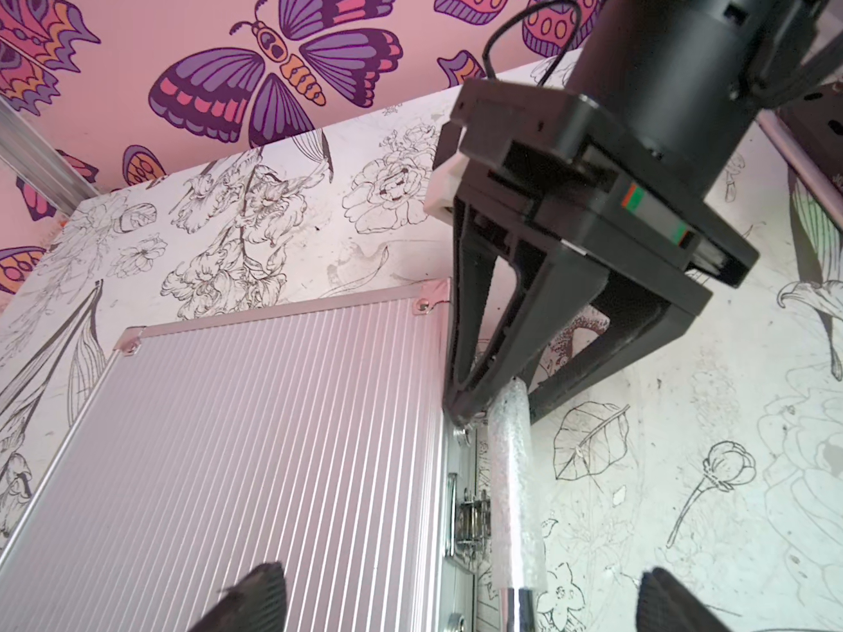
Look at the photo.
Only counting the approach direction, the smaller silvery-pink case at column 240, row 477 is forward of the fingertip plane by 0.076 metres.
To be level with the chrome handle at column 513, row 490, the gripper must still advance 0.053 metres.
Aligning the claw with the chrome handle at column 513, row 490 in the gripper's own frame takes 0.018 metres right and 0.024 metres down.
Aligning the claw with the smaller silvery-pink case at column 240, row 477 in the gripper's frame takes 0.093 metres left and 0.039 metres down.
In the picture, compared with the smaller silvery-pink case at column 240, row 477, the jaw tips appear lower.
